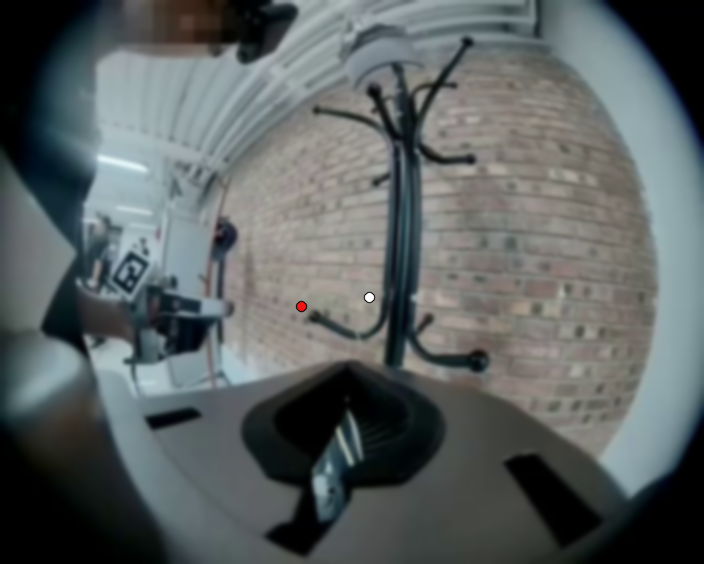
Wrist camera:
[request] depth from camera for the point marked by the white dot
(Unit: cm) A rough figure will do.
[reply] 60 cm
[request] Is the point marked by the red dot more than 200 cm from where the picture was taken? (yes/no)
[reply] no
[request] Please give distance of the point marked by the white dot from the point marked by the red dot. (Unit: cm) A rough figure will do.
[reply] 36 cm
